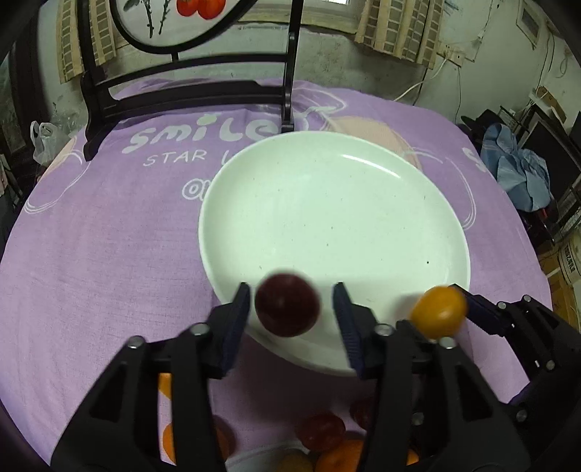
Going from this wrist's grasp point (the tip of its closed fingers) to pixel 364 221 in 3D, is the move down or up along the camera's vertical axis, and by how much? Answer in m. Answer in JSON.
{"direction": "up", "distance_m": 0.044}

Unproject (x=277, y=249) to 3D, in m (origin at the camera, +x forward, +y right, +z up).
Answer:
(0.187, -0.011, -0.016)

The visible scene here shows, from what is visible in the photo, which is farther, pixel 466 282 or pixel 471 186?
pixel 471 186

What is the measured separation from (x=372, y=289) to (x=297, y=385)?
9.9cm

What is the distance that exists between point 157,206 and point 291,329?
0.604ft

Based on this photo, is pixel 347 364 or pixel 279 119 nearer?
pixel 347 364

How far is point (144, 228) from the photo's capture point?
18.4cm

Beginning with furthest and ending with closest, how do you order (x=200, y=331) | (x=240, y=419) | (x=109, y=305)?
(x=109, y=305)
(x=240, y=419)
(x=200, y=331)

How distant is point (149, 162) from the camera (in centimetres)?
23.2

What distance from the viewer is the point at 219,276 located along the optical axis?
5.59 inches

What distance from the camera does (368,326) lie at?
77 mm

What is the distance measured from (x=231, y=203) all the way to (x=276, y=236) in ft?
0.166

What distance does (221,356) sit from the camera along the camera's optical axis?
64 mm

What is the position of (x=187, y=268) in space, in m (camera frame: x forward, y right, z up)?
(0.169, -0.085, -0.032)

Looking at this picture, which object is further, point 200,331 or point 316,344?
point 316,344

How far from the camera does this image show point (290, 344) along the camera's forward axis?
12.6 cm

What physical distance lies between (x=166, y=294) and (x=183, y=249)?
43 mm

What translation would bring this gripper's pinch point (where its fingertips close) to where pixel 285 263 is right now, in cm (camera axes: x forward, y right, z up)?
(5.0, -0.4, 0.8)

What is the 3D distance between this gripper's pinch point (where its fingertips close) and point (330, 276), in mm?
58

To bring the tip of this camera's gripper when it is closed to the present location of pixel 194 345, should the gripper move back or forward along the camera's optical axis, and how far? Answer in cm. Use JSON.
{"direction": "back", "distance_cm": 6.6}

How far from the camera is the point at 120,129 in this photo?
289 mm

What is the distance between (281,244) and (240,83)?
9.98 inches

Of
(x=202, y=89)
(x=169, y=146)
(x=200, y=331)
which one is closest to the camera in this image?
(x=200, y=331)

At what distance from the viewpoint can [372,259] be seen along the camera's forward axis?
19.1cm

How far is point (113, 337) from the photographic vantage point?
12.5 cm

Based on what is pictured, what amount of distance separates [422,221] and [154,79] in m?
0.619

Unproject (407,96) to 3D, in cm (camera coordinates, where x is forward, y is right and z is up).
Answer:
(79.6, 54.2, 62.1)
